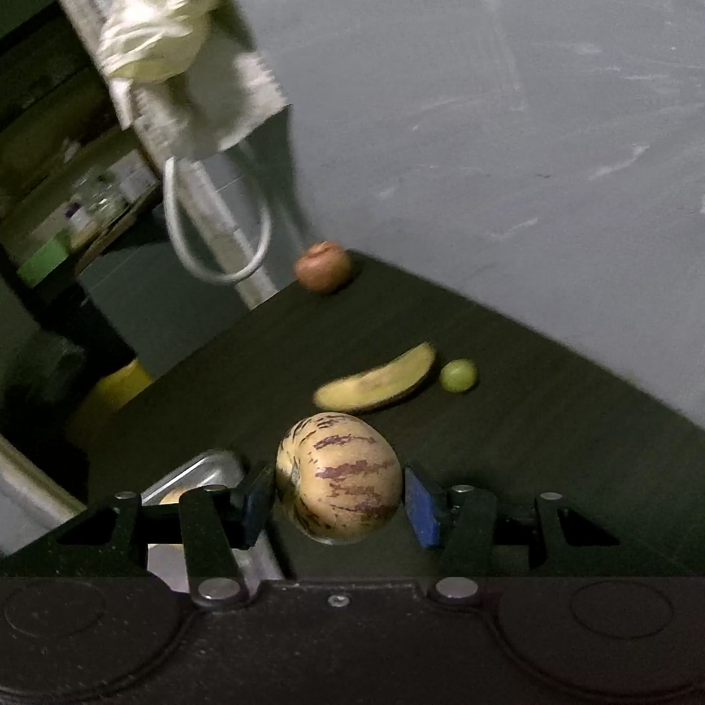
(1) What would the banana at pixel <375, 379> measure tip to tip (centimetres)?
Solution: ~10.5 centimeters
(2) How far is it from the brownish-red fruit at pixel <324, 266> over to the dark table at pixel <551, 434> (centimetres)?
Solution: ~33.2 centimeters
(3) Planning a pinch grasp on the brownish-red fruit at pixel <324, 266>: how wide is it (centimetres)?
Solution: ~7.1 centimeters
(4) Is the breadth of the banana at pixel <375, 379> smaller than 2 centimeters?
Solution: no
